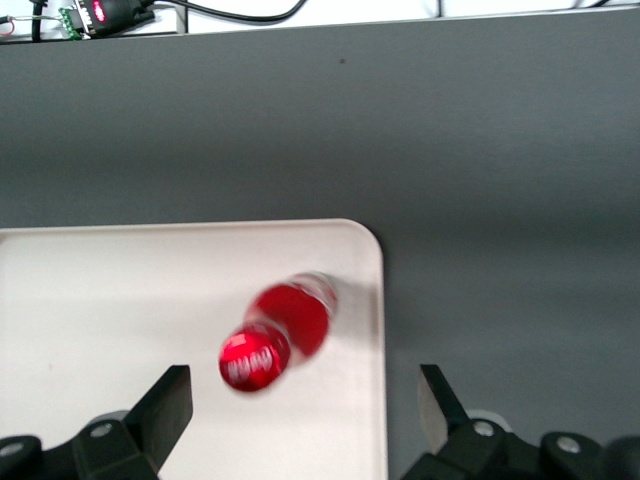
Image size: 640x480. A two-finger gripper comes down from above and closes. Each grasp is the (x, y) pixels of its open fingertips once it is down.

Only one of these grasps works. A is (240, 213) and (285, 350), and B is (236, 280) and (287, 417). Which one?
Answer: B

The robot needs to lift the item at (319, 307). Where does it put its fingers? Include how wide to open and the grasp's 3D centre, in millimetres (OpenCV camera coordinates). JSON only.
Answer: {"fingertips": [[197, 351], [330, 335]], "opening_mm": 76, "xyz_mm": [-34, 57, 214]}

